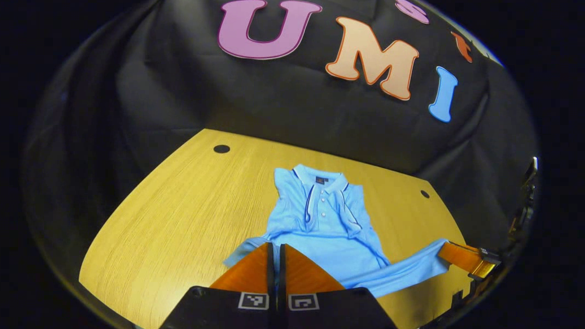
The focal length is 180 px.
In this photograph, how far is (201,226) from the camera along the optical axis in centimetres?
26.5

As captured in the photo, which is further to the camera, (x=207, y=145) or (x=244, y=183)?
(x=207, y=145)

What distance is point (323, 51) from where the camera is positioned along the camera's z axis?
16.42 inches

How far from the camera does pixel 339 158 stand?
62.5cm

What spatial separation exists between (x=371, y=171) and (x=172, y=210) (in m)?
0.627

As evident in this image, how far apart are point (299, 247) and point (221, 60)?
60.8cm

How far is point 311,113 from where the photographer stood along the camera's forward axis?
1.784ft

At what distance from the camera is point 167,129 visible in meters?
0.529

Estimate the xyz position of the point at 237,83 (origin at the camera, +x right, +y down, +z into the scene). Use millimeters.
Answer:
(-167, -295, 477)

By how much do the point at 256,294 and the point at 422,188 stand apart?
79.7 centimetres

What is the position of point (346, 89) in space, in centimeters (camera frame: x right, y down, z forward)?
(17.1, -27.0, 48.6)

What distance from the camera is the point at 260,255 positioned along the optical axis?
11.1 centimetres

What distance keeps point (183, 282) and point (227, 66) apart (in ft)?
2.029

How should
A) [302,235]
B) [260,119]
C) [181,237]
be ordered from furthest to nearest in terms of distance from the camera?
[260,119]
[302,235]
[181,237]

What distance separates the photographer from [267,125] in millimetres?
574

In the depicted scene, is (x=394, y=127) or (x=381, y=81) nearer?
(x=381, y=81)

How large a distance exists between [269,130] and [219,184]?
296 mm

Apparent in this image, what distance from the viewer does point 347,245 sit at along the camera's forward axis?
0.295 meters

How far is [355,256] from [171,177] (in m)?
0.448

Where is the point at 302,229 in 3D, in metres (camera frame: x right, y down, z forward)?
(0.020, 0.138, 0.304)

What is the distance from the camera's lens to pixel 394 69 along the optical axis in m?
0.426

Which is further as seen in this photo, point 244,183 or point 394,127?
point 394,127

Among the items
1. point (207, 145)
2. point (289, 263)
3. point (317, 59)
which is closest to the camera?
point (289, 263)
